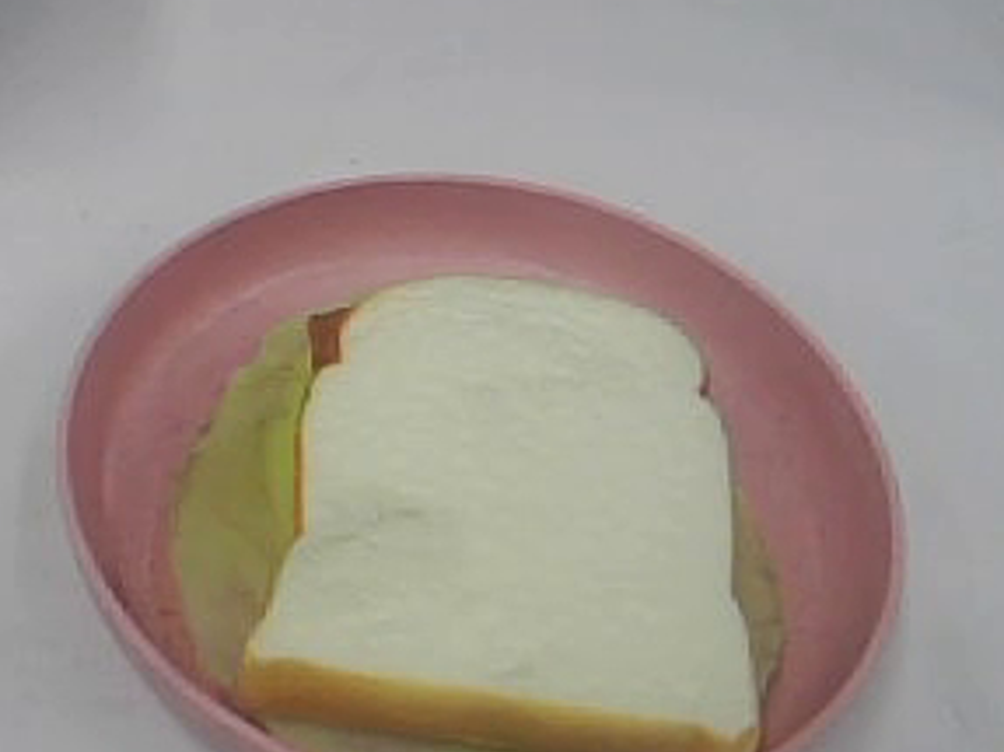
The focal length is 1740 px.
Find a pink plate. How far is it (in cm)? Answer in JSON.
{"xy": [302, 253], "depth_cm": 49.5}
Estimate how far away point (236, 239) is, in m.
0.484
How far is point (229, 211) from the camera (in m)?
0.535
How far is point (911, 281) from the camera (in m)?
0.534
